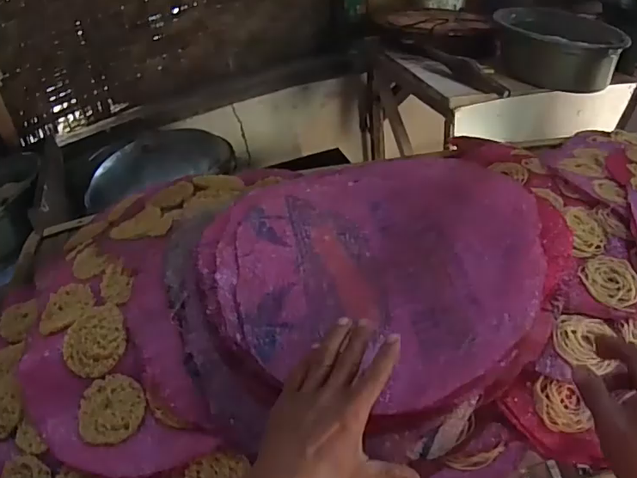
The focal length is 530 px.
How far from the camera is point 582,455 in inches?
16.57

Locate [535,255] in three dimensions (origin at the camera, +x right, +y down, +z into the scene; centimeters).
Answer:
(22.3, 1.2, 51.4)

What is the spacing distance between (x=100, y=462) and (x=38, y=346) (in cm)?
17.1

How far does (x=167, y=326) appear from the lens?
0.513 metres

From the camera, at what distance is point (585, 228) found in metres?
0.576

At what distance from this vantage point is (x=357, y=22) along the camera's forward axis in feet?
5.556

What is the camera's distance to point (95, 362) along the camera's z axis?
0.502 m

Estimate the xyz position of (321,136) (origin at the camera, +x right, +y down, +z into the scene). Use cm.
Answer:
(0.8, -36.9, 187.2)

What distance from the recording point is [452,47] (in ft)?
4.550

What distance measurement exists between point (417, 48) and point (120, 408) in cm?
127.9

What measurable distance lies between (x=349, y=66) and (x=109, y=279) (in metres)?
1.363

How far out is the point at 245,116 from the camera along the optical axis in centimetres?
175.4

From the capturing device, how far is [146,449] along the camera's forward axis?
17.51 inches

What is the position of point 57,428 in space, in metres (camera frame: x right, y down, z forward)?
(-0.272, 0.180, 0.467)

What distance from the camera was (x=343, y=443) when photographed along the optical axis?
369mm
